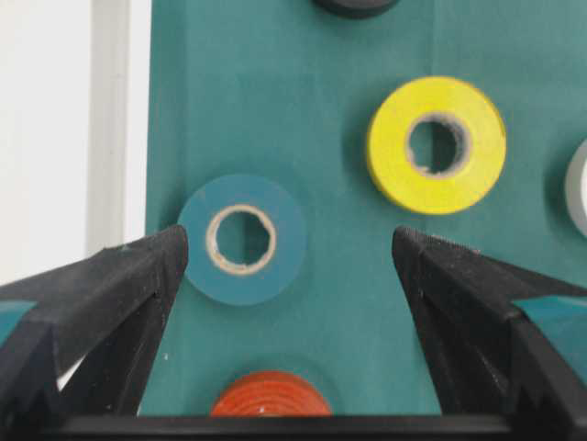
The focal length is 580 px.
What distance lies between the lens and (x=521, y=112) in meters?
0.336

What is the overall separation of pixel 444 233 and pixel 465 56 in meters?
0.103

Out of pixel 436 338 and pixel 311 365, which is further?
pixel 311 365

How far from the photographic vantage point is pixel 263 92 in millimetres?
332

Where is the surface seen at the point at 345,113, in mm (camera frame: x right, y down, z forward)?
(35, -59, 334)

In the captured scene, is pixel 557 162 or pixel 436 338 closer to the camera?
pixel 436 338

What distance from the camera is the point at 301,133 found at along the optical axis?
0.333m

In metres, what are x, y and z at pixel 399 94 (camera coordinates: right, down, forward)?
(0.062, -0.066, 0.316)

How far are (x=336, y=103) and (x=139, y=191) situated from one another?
122 millimetres

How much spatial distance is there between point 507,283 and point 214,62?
0.256 metres

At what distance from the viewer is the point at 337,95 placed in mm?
333

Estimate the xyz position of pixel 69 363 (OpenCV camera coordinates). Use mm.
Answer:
(-35, 24, 95)

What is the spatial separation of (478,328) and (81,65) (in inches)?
11.25

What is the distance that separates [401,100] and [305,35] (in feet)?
0.221

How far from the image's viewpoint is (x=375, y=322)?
33.5 cm

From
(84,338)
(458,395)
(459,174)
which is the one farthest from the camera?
(459,174)

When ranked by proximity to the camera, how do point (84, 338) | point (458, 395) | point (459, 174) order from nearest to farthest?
point (84, 338) < point (458, 395) < point (459, 174)

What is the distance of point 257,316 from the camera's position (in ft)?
1.092

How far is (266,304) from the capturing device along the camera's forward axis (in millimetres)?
333

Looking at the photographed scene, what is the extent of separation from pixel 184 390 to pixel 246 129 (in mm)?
152

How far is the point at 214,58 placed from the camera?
331mm

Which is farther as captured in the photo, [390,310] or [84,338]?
[390,310]

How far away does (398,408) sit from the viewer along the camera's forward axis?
336mm
